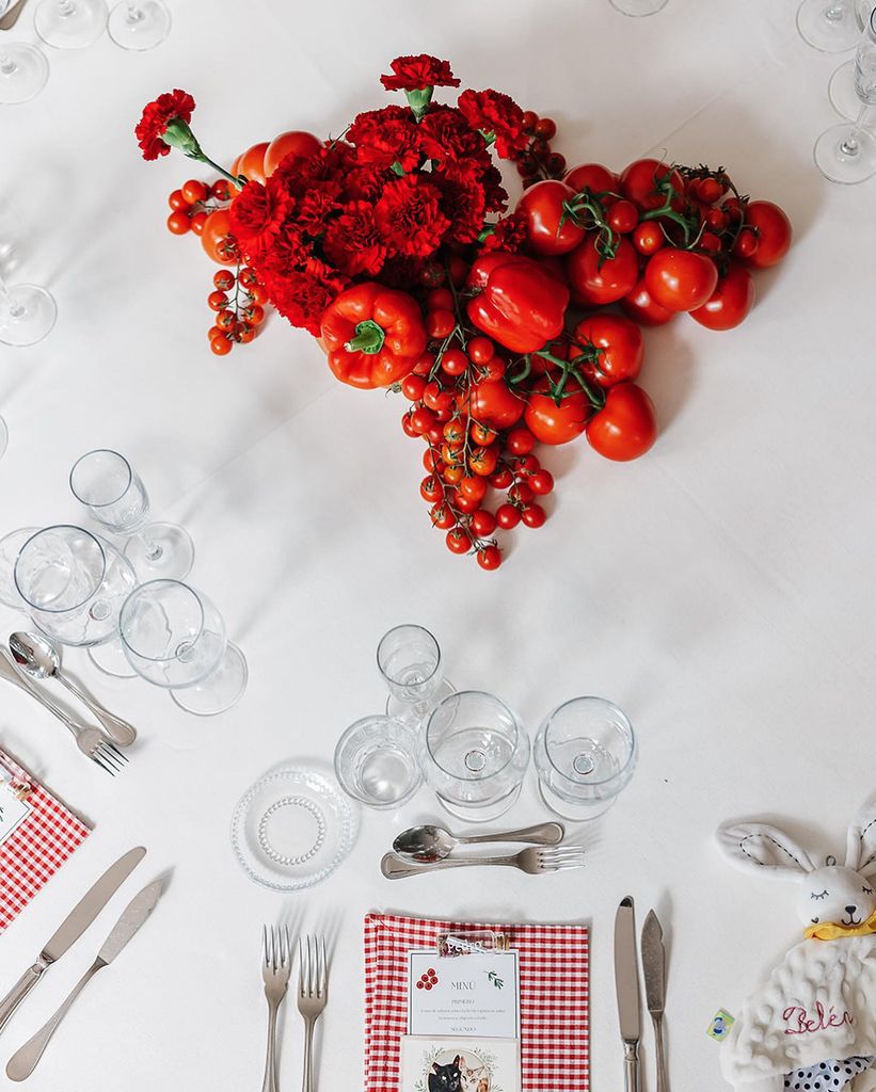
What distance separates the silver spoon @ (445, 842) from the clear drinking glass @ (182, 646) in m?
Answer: Approximately 0.29 m.
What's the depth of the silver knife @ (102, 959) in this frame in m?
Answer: Approximately 1.40 m.
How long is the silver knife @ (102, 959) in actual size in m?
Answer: Approximately 0.21 m.
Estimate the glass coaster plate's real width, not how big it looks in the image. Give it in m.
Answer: Approximately 0.11 m.
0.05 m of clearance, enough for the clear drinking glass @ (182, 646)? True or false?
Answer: False.
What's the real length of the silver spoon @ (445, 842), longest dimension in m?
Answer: Approximately 0.15 m.
